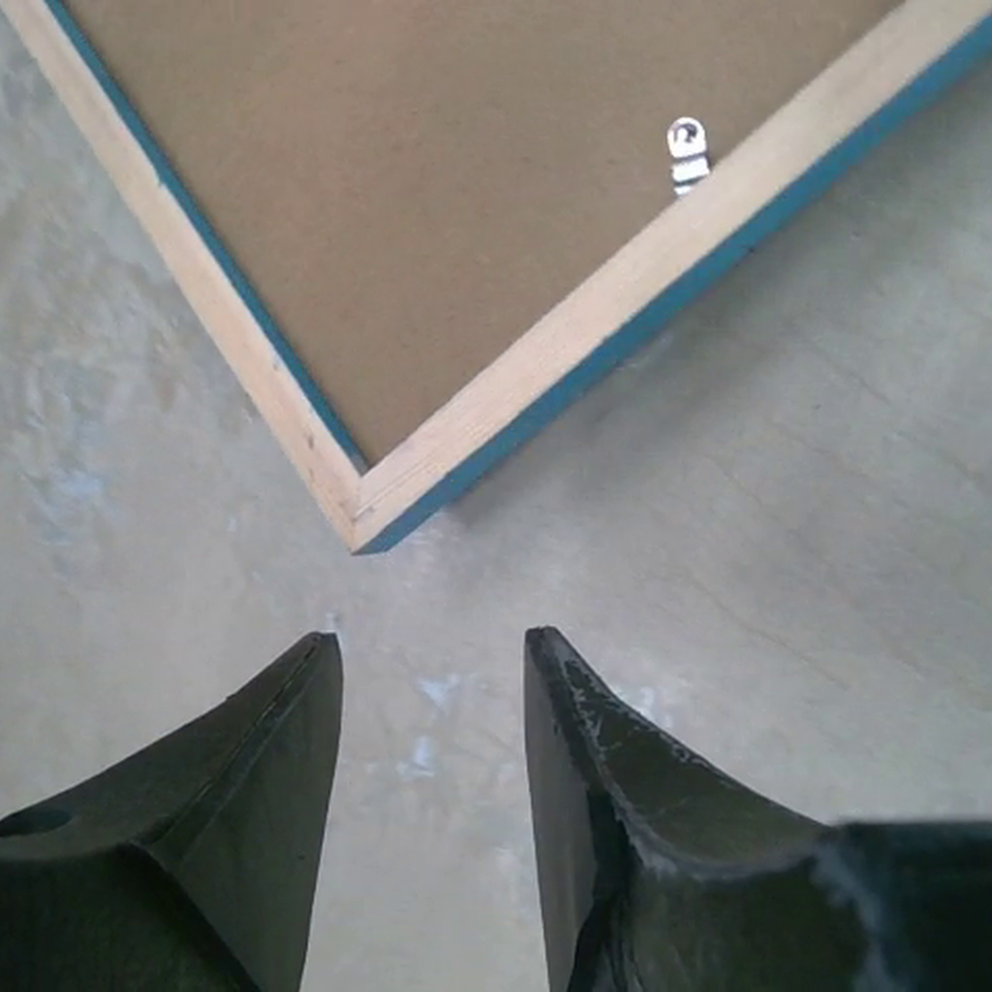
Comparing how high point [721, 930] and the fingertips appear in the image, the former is lower.
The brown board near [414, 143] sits 15 centimetres from the gripper's fingertips.
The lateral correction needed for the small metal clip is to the right.
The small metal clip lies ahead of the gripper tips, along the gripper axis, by 13 centimetres.
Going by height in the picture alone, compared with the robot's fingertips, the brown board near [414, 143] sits higher.
